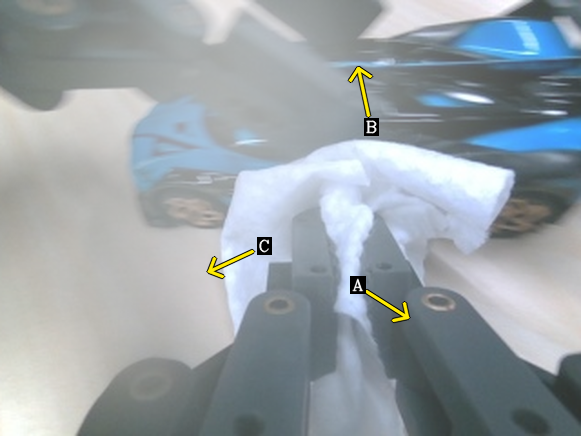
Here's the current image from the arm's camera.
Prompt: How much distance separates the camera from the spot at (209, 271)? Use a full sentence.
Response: The camera sees the spot at (209, 271) at a depth of 124 mm.

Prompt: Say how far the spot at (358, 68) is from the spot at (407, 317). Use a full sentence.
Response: The actual distance between the spot at (358, 68) and the spot at (407, 317) is close to 77 mm.

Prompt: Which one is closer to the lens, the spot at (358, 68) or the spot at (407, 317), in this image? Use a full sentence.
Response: From the camera's viewpoint, the closer of the spot at (358, 68) and the spot at (407, 317) is the spot at (407, 317).

